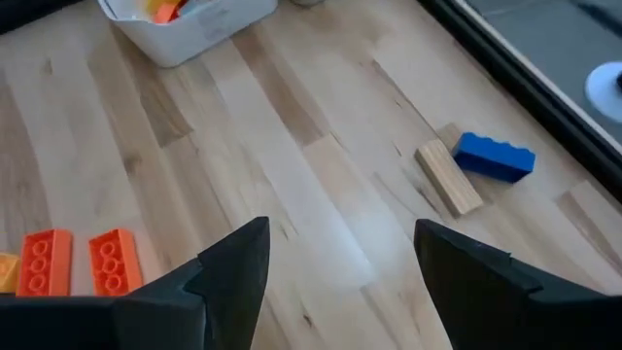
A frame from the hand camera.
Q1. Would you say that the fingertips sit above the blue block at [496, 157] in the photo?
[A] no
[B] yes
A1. [A]

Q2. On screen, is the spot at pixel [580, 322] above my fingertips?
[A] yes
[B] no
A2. [B]

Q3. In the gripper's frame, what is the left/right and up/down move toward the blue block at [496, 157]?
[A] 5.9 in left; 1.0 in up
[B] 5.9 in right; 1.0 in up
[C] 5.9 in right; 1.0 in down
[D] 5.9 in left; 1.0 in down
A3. [C]

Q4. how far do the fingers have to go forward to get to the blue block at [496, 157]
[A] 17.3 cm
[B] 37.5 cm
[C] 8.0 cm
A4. [A]

